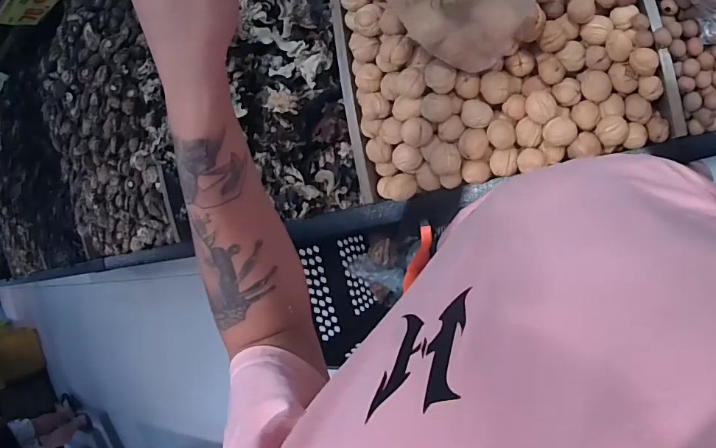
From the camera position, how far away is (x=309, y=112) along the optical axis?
1.964ft

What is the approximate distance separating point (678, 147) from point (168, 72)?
520 mm

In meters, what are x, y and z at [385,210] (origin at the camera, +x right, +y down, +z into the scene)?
(0.037, -0.018, 0.614)

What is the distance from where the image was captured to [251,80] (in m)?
0.60

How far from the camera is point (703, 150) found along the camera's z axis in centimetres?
41.2

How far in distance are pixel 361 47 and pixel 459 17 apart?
13.4 centimetres

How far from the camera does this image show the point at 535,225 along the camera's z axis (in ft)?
1.00

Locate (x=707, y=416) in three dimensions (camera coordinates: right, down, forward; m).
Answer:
(0.127, 0.082, 0.124)

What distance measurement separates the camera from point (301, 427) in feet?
0.82

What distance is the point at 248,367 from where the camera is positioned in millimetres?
331

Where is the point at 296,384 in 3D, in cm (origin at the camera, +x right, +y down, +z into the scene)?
(-4.6, 11.0, 29.7)

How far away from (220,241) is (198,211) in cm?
2.9

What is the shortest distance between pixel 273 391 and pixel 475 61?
370mm

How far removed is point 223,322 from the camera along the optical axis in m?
0.35

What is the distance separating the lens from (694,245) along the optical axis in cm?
20.7

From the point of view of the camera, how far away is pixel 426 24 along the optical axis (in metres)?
0.41
